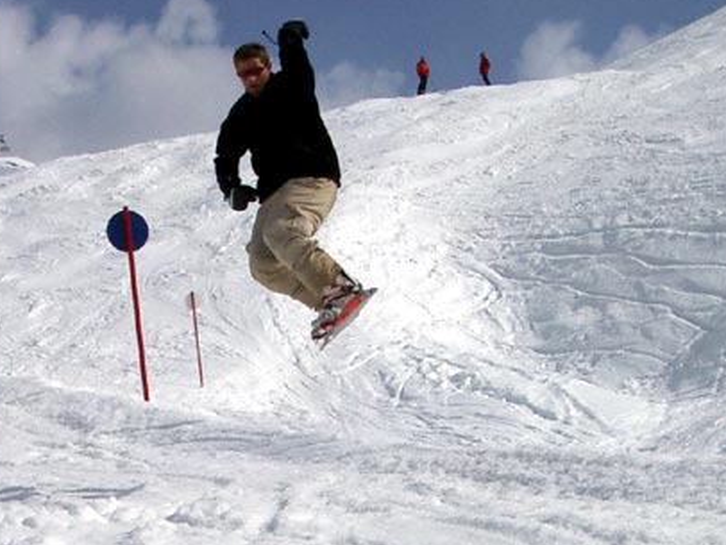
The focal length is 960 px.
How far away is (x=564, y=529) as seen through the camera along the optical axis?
3.55 m

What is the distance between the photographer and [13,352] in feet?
45.7

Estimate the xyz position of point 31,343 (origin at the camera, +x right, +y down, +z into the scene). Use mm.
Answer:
(-4762, 1031, 14156)

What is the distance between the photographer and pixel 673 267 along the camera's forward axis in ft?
38.9

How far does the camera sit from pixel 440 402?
409 inches

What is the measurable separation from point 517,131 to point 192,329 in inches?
382

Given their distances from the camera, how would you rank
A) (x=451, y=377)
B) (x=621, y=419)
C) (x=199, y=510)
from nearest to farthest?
(x=199, y=510) → (x=621, y=419) → (x=451, y=377)

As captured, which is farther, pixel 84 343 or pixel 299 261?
pixel 84 343

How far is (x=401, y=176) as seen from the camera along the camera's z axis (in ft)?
59.9

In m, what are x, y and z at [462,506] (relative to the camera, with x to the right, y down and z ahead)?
(0.42, 1.00, 4.05)

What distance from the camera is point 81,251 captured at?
1812 centimetres

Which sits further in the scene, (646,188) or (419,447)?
(646,188)

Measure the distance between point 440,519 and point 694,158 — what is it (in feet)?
39.8

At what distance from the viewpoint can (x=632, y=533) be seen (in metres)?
3.40

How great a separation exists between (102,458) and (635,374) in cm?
628

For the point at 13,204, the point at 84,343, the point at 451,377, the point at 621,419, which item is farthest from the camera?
the point at 13,204

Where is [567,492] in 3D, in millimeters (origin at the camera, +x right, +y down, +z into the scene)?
(891, 958, 4110)

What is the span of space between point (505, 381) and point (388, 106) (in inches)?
635

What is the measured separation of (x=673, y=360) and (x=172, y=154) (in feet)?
53.6

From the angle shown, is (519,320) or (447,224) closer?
(519,320)

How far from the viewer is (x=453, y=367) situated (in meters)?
11.3

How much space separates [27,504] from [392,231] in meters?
11.5

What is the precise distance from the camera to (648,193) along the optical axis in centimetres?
1398
